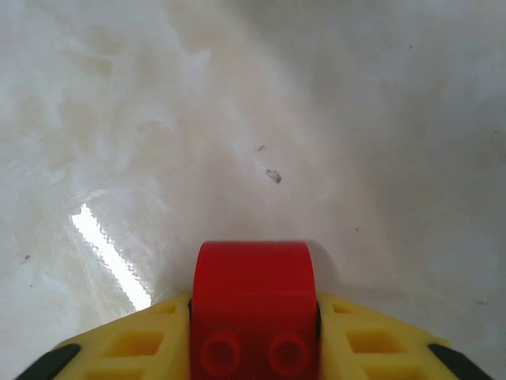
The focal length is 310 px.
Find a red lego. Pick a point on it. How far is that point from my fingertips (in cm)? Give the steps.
Where the fingertips would meet: pixel (255, 311), depth: about 9.3 cm
Red lego: pixel (255, 306), depth: about 7.8 cm
Ahead = object depth - fingertip depth = 7.8 - 9.3 = -1.5 cm
Right of the fingertips: about 0.0 cm
Down from the fingertips: about -0.7 cm
Straight-line distance = sqrt(ahead^2 + right^2 + down^2) = sqrt((-1.5)^2 + 0.0^2 + (-0.7)^2) = 1.7 cm
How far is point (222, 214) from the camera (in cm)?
9.8
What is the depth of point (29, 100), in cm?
9.8
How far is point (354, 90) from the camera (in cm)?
10.0
